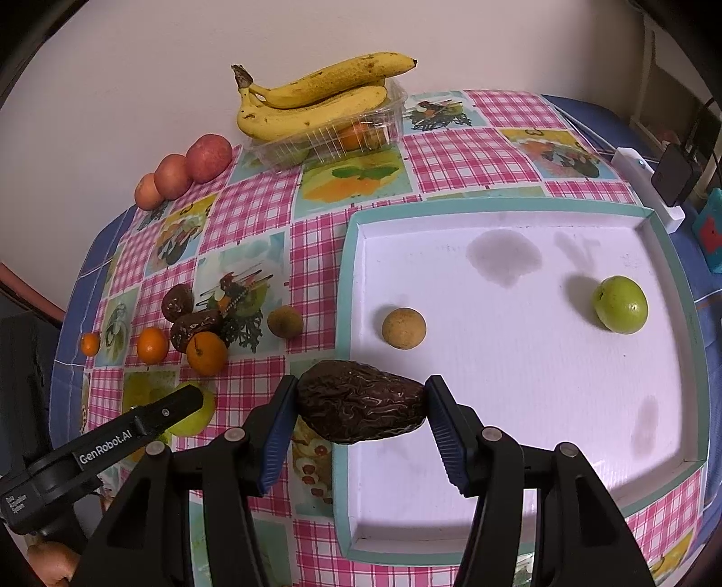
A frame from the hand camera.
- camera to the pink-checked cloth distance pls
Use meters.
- about 0.242 metres
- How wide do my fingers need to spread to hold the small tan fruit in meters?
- about 0.027 metres
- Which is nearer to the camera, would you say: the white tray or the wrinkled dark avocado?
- the wrinkled dark avocado
